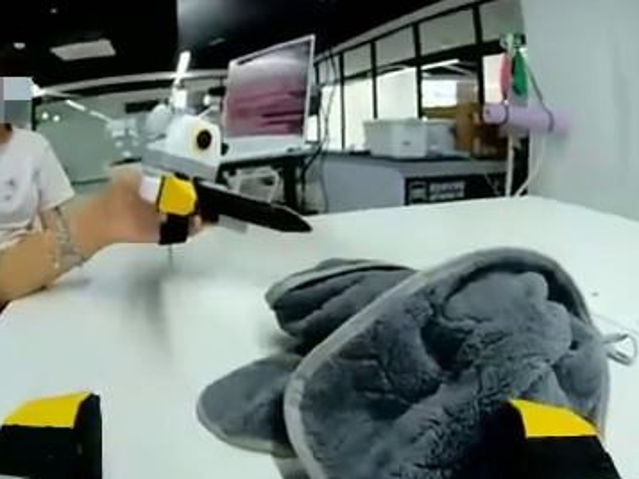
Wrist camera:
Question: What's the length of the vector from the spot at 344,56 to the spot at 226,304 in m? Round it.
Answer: about 6.0 m

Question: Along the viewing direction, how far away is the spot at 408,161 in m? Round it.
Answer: about 2.2 m

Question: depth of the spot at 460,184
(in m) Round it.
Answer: about 2.4 m

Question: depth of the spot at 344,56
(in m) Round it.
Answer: about 5.6 m

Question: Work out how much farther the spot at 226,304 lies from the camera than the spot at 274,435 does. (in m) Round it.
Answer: about 0.2 m

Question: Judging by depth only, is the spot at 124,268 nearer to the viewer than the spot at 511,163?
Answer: yes

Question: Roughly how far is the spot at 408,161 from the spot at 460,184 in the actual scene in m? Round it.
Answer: about 0.5 m

